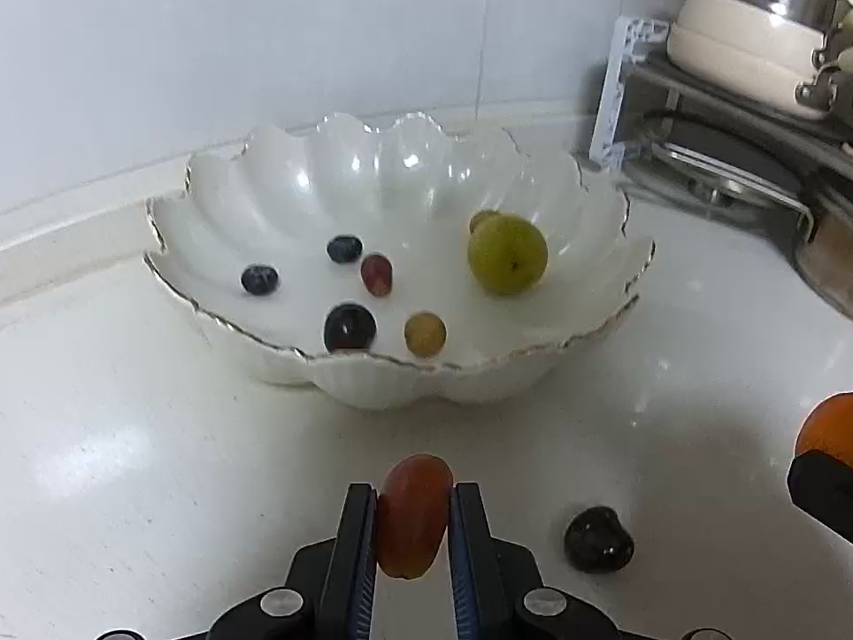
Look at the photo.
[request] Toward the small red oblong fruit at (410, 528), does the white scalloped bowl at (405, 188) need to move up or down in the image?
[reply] down
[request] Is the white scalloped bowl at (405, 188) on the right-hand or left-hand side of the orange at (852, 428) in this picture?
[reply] left
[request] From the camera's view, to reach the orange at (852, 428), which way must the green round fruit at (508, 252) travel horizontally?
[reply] right
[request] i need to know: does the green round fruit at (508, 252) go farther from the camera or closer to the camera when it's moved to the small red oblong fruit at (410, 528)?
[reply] closer
